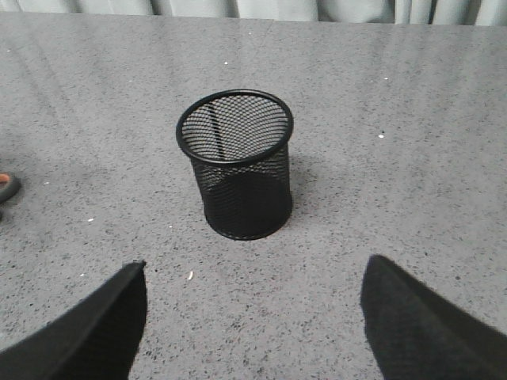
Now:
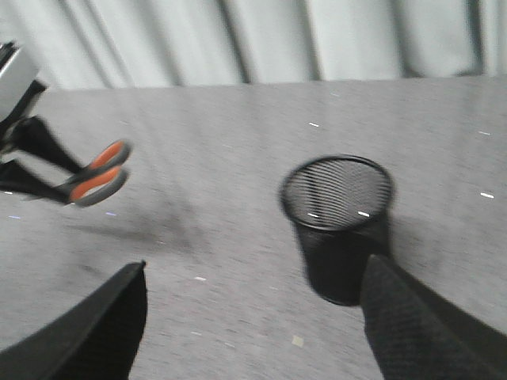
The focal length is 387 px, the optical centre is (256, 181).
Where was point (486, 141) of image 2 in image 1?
[386, 86]
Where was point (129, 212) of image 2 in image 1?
[11, 150]
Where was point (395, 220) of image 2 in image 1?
[296, 159]
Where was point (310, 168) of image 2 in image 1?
[212, 102]
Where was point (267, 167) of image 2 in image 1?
[173, 105]
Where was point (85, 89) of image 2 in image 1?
out of view
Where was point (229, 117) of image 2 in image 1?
[134, 50]
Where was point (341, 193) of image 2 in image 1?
[241, 128]
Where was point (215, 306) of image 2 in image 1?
[106, 247]
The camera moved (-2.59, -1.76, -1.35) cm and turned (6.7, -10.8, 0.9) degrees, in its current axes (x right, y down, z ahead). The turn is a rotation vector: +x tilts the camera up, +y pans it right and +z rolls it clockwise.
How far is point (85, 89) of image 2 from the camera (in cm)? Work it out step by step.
Same point in image 1: out of view, so can't triangulate
Estimated depth ≈ 92.6 cm
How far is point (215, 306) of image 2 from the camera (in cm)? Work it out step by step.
Same point in image 1: (106, 247)
Lens distortion: small
Without the rotation = (106, 247) rotated by (-6.7, 10.8, -0.9) degrees = (184, 292)
Disparity in x = 184 − 215 = -31 px
Pixels from centre = 184 − 256 = -72 px
Depth = (focal length × move right − pixels from centre × move ahead) ÷ disparity = (387 × (-2.59) − (-72) × (-1.35)) ÷ (-31) = (-1002.33 − 97.2) ÷ (-31) = -1099.53 ÷ (-31) = 35.5 cm
